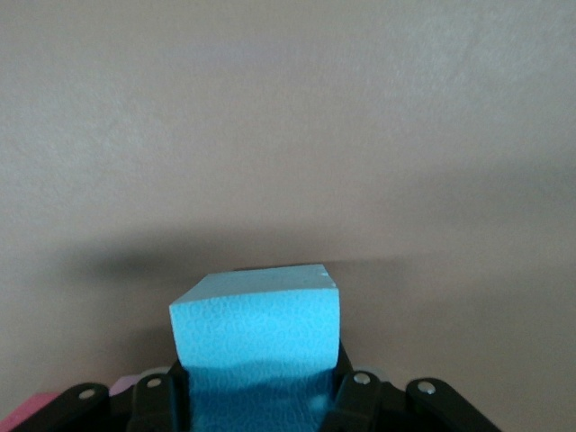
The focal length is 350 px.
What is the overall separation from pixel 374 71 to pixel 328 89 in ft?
0.08

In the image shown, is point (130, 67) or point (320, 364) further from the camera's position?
point (130, 67)

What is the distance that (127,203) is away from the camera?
192 millimetres

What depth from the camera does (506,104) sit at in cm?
16.8

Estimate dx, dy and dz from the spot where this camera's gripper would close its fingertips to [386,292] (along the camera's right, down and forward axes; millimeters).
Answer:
(63, -19, 24)

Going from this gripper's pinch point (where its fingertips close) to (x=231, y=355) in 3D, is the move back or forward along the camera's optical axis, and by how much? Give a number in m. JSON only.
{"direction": "back", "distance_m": 0.049}

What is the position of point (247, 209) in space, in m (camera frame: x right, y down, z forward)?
(-0.023, -0.004, 0.187)

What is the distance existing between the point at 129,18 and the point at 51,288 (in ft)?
0.52

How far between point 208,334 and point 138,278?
0.339 feet

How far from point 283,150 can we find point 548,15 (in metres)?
0.14

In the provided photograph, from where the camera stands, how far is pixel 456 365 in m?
0.19

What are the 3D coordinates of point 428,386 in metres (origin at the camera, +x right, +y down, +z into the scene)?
(0.043, 0.052, 0.106)

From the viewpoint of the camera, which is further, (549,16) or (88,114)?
(88,114)

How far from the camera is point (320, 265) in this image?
7.12 inches

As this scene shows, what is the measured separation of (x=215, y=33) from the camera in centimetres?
17.4

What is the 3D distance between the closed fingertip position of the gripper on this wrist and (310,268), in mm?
41

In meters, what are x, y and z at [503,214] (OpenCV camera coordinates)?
(0.109, -0.001, 0.177)

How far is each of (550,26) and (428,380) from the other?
16.9 cm

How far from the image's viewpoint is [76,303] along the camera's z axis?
0.671ft

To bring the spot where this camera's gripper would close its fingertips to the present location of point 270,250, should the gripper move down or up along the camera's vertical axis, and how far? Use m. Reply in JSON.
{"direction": "up", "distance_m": 0.042}

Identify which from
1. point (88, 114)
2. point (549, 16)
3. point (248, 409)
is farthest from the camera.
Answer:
point (88, 114)

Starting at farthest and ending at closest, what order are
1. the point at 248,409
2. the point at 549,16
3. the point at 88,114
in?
1. the point at 88,114
2. the point at 549,16
3. the point at 248,409

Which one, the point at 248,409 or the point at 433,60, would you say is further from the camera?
the point at 433,60

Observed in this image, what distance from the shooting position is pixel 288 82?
6.88 inches

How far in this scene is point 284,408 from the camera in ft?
0.38

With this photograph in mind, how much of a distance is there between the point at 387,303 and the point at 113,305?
0.514 ft

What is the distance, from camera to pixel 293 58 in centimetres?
17.3
